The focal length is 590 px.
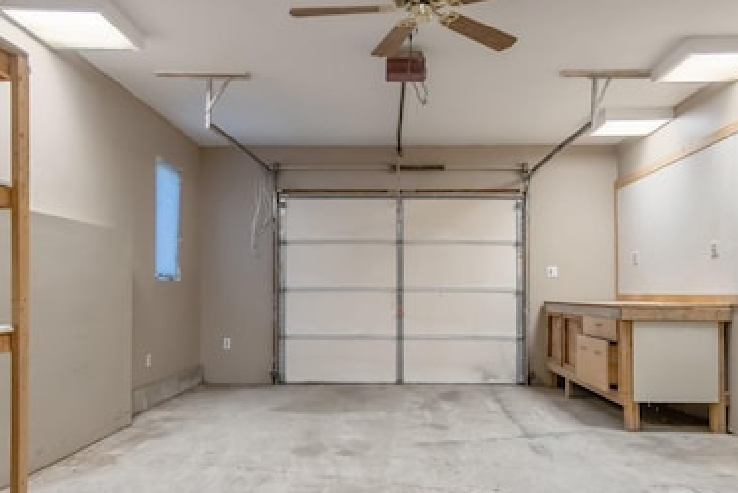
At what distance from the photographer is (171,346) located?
593 cm

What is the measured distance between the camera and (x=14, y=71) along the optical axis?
267 cm

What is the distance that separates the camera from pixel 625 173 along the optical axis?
6516mm

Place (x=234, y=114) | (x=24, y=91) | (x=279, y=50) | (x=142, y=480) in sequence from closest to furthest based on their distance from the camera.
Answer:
(x=24, y=91), (x=142, y=480), (x=279, y=50), (x=234, y=114)

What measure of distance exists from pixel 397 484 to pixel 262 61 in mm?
2934

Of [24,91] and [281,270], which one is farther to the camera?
[281,270]

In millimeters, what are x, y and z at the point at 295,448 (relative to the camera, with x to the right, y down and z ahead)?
(-485, 1344, 3853)

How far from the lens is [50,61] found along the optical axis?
3853 millimetres

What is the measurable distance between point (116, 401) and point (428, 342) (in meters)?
3.47

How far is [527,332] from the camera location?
21.7 ft

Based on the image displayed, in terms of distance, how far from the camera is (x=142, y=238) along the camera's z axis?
528 cm

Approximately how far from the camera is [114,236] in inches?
169

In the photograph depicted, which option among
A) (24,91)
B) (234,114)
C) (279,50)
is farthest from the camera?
(234,114)

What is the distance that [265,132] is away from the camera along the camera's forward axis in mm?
6182

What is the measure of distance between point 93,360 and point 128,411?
2.38 feet

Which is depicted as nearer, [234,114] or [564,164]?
[234,114]

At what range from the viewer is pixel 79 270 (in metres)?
3.85

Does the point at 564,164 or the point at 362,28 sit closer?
the point at 362,28

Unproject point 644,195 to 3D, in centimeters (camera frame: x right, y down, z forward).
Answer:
(281, -51, 595)

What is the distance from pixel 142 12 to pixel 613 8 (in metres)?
2.67

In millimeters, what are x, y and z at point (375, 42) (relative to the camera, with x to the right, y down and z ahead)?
(49, -1310, 3874)

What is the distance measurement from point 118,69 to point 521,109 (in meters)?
3.32

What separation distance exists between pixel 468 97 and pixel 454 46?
1112mm
